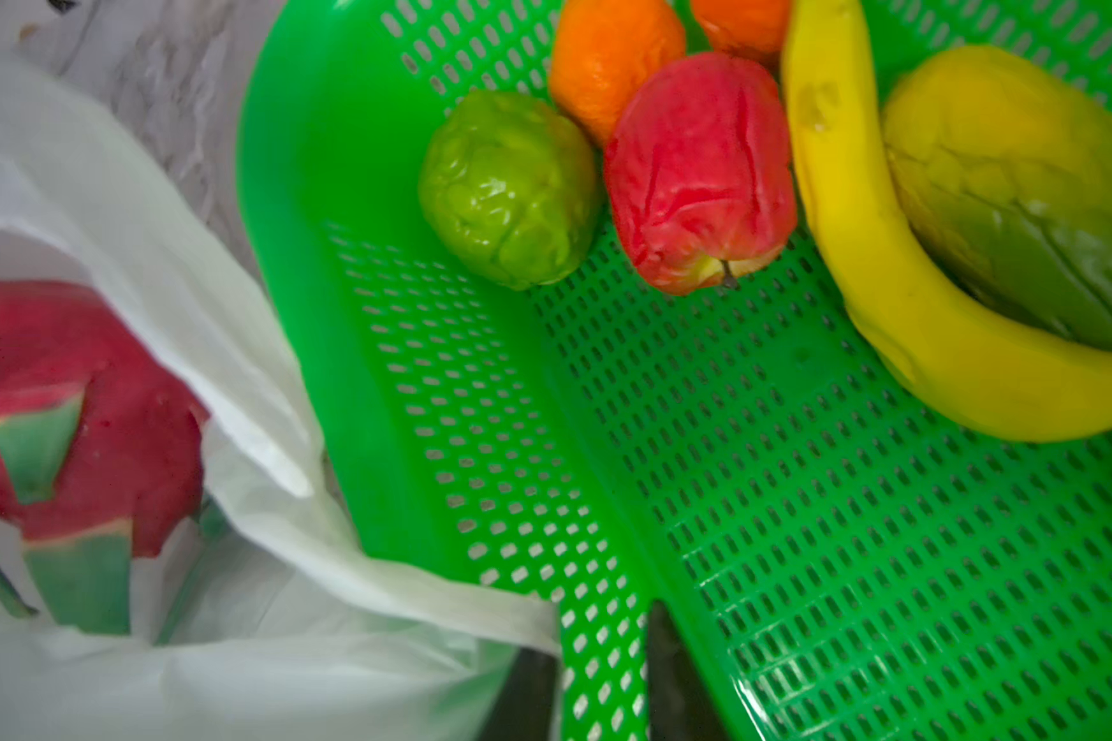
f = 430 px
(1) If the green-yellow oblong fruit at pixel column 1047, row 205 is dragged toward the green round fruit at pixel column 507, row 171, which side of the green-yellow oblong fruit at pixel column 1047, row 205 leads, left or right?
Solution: left
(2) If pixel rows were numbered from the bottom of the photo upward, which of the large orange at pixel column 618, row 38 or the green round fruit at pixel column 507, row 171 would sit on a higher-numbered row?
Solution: the large orange
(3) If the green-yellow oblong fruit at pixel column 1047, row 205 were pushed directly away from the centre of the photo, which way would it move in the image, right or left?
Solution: right
